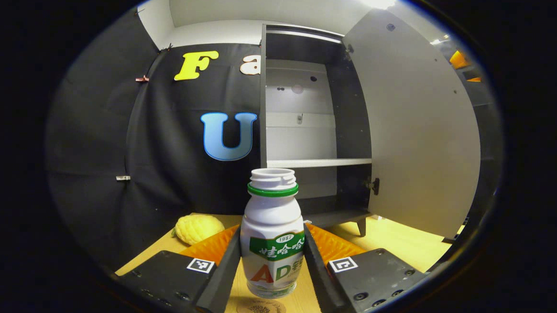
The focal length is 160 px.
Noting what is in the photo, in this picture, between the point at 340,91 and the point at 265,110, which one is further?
the point at 340,91

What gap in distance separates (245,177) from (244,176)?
0.045 feet

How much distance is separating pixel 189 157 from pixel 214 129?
8.94 inches

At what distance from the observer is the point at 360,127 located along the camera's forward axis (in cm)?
51.5

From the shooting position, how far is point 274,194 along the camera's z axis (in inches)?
4.08

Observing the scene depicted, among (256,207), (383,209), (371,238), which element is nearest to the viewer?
(256,207)

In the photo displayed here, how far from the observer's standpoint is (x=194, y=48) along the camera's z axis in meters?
0.756

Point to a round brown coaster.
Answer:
[261,310]

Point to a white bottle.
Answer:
(272, 238)

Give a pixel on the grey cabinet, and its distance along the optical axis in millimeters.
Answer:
(300, 123), 699 millimeters

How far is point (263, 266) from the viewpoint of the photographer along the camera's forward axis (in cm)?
9.7

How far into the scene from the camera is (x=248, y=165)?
814 millimetres

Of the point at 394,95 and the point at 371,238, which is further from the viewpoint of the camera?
the point at 371,238

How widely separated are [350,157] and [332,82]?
0.457 meters

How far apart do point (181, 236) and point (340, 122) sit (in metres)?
0.860

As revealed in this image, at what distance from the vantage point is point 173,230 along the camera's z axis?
438 millimetres

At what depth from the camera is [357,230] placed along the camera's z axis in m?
0.518

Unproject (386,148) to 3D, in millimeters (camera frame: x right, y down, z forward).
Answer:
(324, -25, 378)

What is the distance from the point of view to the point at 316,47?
0.544 metres

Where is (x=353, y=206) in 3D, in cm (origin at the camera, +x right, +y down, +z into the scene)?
(28.7, 21.6, 50.4)
